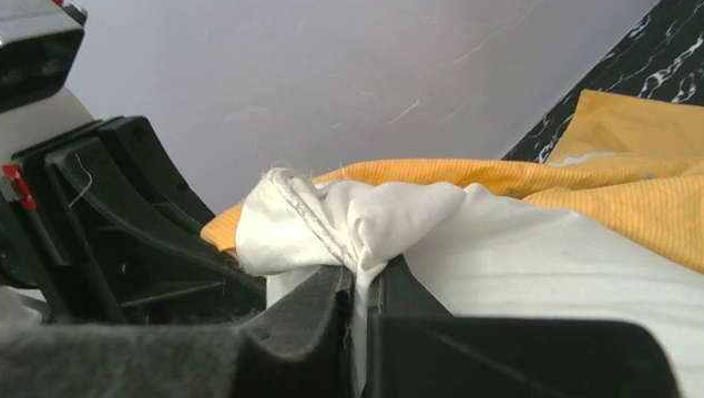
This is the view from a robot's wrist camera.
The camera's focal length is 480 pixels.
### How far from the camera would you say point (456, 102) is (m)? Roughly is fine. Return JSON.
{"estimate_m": 0.73}

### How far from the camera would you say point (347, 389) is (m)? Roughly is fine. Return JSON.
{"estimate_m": 0.09}

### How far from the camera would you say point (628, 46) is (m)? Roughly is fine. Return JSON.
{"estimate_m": 0.65}

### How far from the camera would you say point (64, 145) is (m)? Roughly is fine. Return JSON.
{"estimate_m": 0.22}

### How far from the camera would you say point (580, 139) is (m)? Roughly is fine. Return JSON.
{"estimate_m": 0.60}

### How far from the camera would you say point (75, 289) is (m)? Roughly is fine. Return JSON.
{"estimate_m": 0.23}

